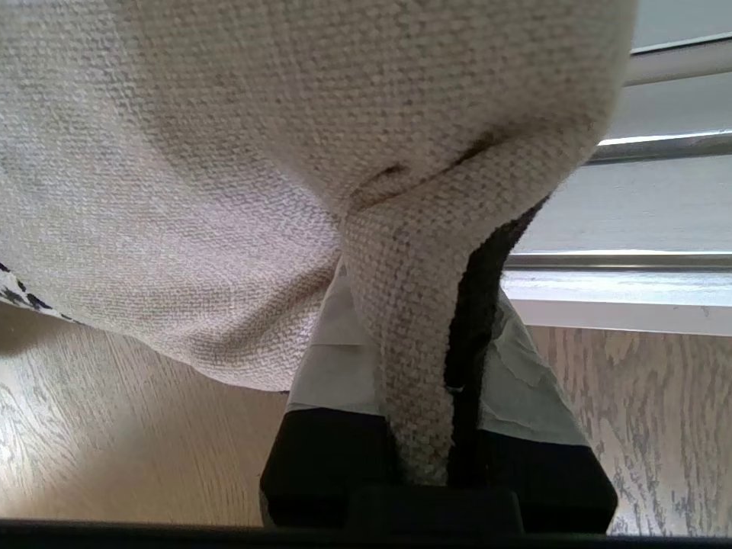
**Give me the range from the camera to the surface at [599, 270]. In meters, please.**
0.196 m

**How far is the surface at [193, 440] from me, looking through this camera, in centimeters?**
45.5 cm

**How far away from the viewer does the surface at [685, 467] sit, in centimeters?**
26.3 cm

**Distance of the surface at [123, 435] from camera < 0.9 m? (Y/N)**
Y

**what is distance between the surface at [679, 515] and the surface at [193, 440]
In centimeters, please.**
38.0 cm

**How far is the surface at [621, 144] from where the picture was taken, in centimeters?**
16.9 cm

